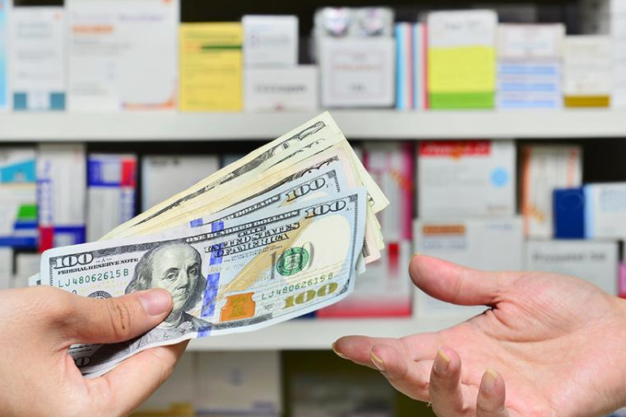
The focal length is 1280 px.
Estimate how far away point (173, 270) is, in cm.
58.1
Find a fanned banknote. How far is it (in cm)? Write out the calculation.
Pixel: (236, 243)
Edges: (30, 283), (377, 187)
Size in pixels = √((377 - 30)² + (283 - 187)²) = 360 px
True size ≈ 16.5 cm
Depth = focal length × true size / size in pixels = 1280 × 16.5 / 360 = 58.7 cm
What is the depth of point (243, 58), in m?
0.771
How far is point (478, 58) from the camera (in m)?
0.778
